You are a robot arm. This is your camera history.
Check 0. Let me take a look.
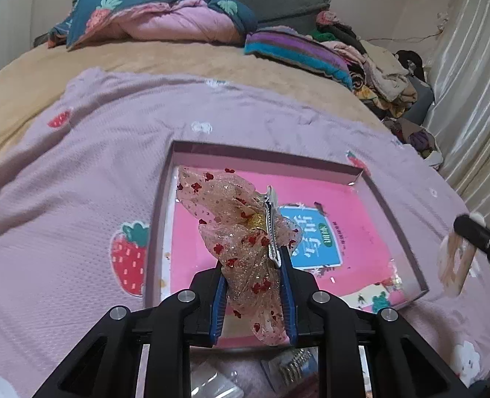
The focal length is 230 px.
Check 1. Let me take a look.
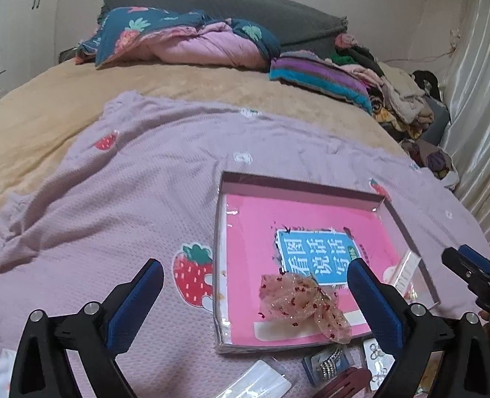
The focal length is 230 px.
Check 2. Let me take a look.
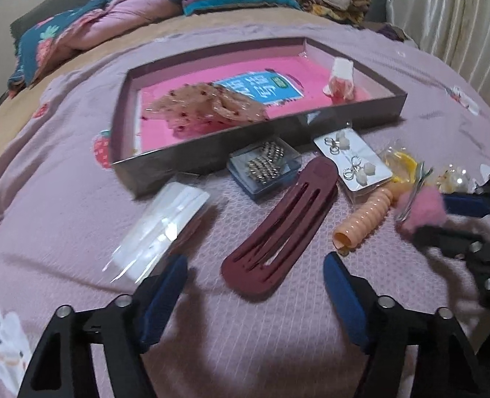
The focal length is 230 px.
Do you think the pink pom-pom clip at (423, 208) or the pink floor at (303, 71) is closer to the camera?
The pink pom-pom clip
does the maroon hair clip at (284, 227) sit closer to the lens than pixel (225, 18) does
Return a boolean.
True
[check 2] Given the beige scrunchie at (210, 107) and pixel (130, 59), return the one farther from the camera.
Pixel (130, 59)
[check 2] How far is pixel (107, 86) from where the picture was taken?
Roughly 293 millimetres
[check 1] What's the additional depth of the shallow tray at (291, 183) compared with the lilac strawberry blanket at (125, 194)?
Roughly 68 millimetres
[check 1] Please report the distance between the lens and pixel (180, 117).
Roughly 455 millimetres
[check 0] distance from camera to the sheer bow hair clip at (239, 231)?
Roughly 99 millimetres
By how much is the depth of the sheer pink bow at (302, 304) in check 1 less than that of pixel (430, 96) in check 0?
1099 millimetres
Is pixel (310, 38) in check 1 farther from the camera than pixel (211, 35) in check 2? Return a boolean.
True
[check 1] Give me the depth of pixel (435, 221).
Roughly 400 millimetres
